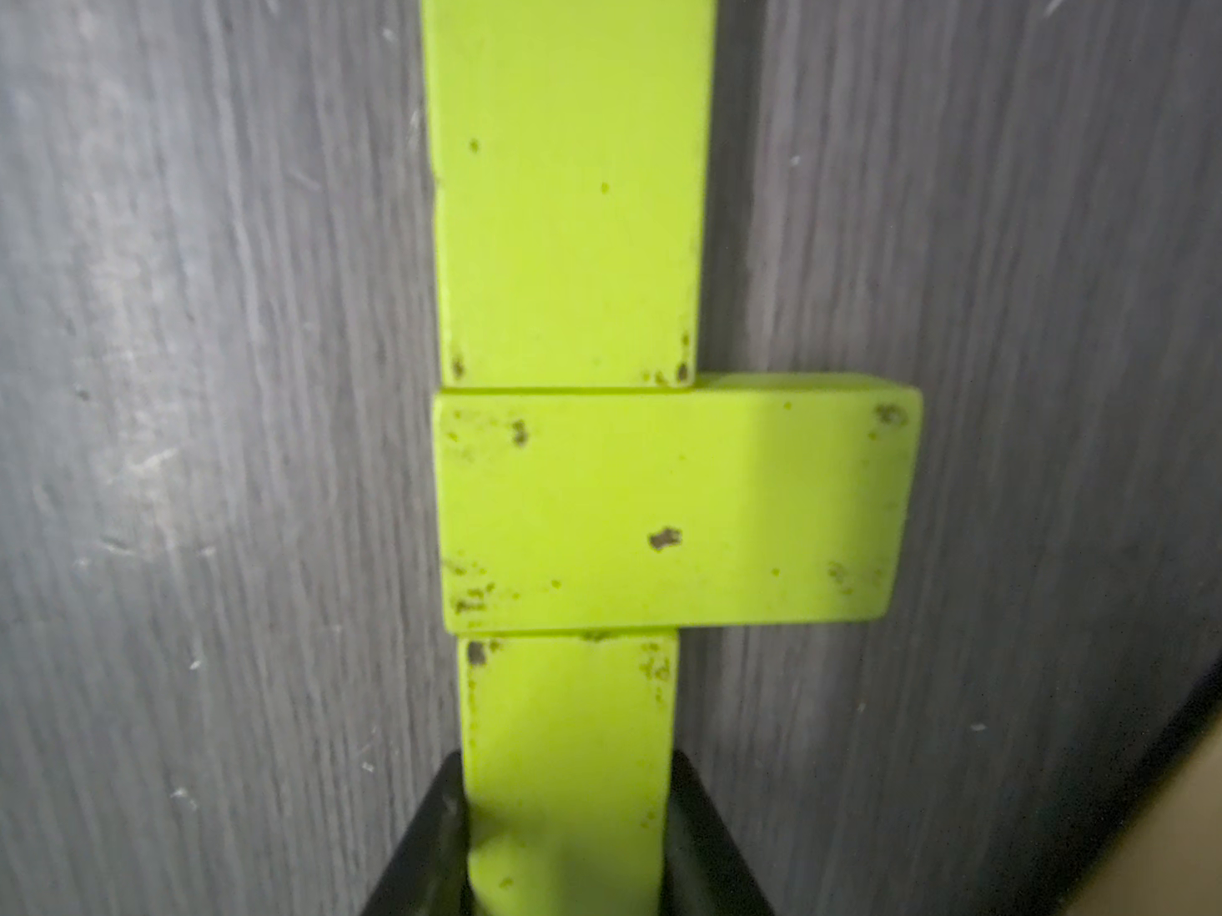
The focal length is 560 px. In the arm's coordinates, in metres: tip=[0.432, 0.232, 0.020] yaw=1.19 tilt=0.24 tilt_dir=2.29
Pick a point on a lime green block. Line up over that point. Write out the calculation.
Lime green block: pixel (565, 45)
Spot straight below the gripper: (579, 777)
Error right in the image: about -0.003 m
Error up in the image: about 0.097 m
Image right, in the arm's axes = (cos(yaw), sin(yaw)) = (cos(1.19), sin(1.19)) = (0.372, 0.928)
Image up, in the arm's axes = (-sin(yaw), cos(yaw)) = (-0.928, 0.372)
Move = error right * image right + error up * image up = -0.003 * (0.372, 0.928) + 0.097 * (-0.928, 0.372) = (-0.091, 0.033) m
Goal = tip + move = (0.432, 0.232) + (-0.091, 0.033) = (0.341, 0.265) m
Distance to move = sqrt((-0.091)^2 + 0.033^2) = 0.097 m
Lined up before the move (within 0.02 m)? 0.097 >= 0.02, so no
